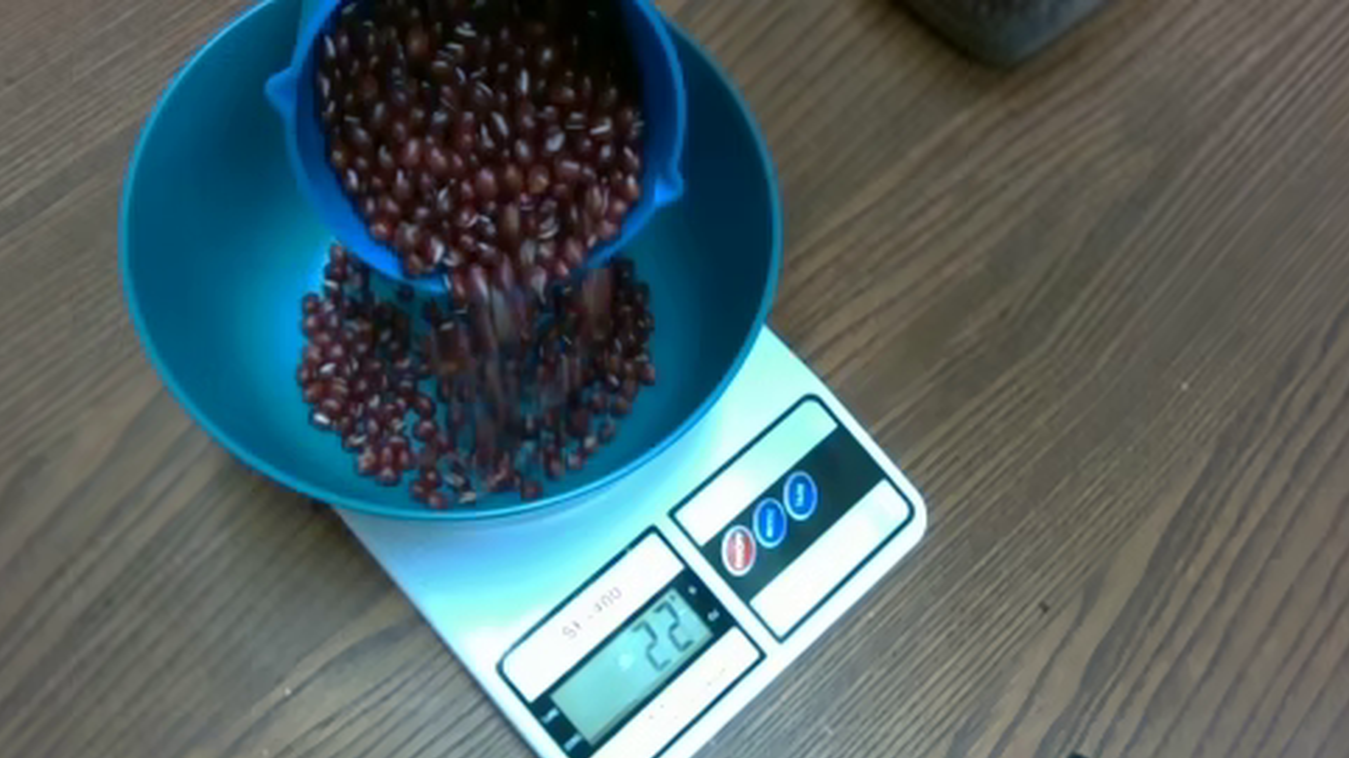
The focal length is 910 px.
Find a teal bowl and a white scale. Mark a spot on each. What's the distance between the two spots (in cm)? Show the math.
Teal bowl: at (222, 227), depth ≈ 26.4 cm
White scale: at (625, 605), depth ≈ 28.9 cm
Difference in the image plane ≈ 16.3 cm
Depth difference = 28.9 - 26.4 = 2.5 cm
Distance = √(difference in the image plane² + depth difference²) = √(16.3² + 2.5²) = 16.5 cm
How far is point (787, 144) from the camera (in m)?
0.366
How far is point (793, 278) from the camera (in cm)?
34.8
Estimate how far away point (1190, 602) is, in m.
0.320
